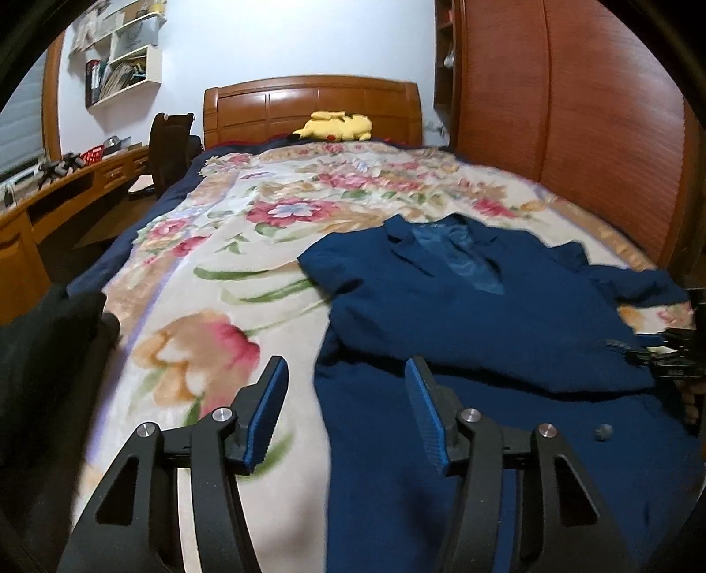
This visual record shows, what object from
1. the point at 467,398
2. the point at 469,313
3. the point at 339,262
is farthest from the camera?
the point at 339,262

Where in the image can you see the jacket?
(477, 318)

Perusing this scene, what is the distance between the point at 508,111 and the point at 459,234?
1.03m

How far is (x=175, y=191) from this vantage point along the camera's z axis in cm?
76.9

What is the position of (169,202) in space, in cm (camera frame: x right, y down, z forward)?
(-55.7, -29.6, 68.9)

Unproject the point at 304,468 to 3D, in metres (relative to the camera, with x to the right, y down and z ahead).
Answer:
(-0.029, 0.116, 0.157)

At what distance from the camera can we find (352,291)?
25.6 cm

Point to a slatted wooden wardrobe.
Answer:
(596, 132)

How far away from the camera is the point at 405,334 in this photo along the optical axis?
21.8 centimetres

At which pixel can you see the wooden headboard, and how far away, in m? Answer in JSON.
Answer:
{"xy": [309, 106], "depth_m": 1.308}

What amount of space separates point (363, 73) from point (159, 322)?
5.923 ft

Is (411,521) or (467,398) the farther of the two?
(467,398)

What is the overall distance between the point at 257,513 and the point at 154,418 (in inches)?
4.70

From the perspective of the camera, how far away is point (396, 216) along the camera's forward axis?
43.9 centimetres

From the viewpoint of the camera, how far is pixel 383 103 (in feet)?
4.53

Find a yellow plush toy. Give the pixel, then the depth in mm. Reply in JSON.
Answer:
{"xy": [336, 126], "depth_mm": 1251}

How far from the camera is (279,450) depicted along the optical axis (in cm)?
16.7

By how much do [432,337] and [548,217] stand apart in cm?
63.6

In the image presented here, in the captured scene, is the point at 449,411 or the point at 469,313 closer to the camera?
the point at 449,411

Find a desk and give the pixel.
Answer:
[66, 185]

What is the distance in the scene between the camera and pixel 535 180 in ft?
2.84

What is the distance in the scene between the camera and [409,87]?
1.37m
